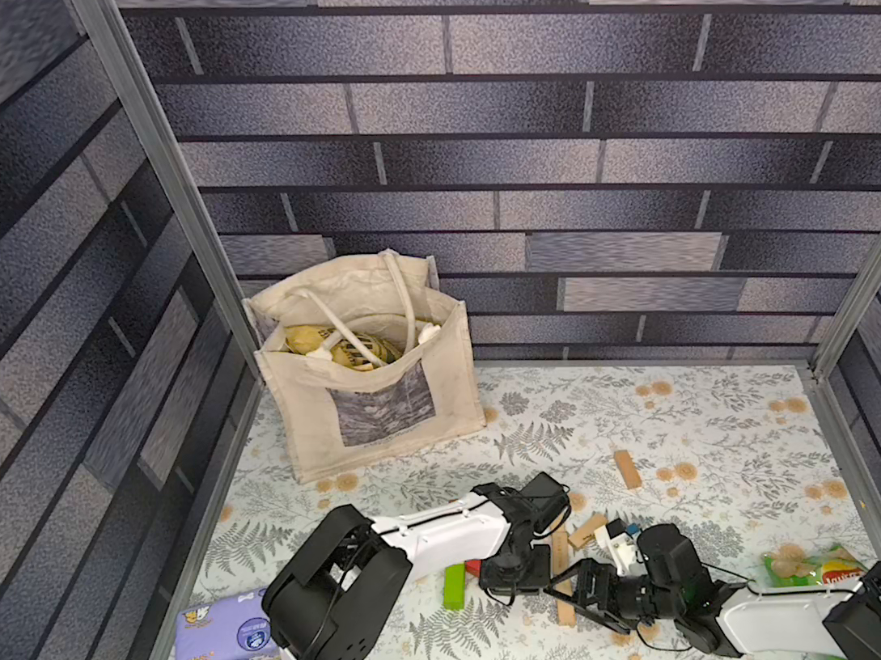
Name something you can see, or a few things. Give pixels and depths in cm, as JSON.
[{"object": "natural block with engraved numbers", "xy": [561, 547], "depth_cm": 96.1}, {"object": "green wooden block", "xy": [455, 576], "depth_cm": 91.4}, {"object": "green chips bag", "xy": [787, 565], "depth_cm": 88.0}, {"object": "rightmost natural wooden block", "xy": [627, 467], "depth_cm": 107.2}, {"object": "purple white small box", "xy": [211, 639], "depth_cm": 82.4}, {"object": "beige canvas tote bag", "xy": [363, 357], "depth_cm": 91.2}]
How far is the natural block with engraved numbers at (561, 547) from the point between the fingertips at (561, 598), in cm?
10.7
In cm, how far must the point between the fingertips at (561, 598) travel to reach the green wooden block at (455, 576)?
16.9
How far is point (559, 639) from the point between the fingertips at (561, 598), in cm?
6.4
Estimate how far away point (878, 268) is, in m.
1.069
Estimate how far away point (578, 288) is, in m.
1.137
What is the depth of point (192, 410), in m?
1.018
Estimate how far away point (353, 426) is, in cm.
96.2
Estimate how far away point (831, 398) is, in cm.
125.4
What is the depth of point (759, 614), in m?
0.610
